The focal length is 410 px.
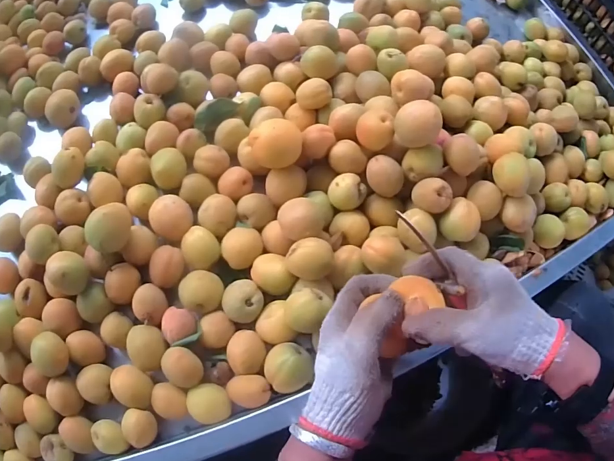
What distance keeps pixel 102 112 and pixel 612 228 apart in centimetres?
78.0

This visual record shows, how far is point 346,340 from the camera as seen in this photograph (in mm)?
295

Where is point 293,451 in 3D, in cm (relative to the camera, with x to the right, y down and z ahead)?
(-1.7, 18.0, 29.7)

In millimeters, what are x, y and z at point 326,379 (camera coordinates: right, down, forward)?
(12, 114, 295)

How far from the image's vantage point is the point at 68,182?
0.427m

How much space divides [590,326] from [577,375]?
0.206 metres

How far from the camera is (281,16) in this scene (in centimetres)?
62.0

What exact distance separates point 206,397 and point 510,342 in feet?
0.941

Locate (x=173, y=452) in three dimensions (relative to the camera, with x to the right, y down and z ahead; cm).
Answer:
(-13.6, 21.2, 33.4)

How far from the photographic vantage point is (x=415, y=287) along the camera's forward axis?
1.005 feet

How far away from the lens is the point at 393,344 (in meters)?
0.321

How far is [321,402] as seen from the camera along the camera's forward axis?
294mm

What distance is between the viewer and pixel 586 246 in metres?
0.437

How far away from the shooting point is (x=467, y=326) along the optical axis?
27.0 cm

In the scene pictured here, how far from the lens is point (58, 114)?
1.572 feet
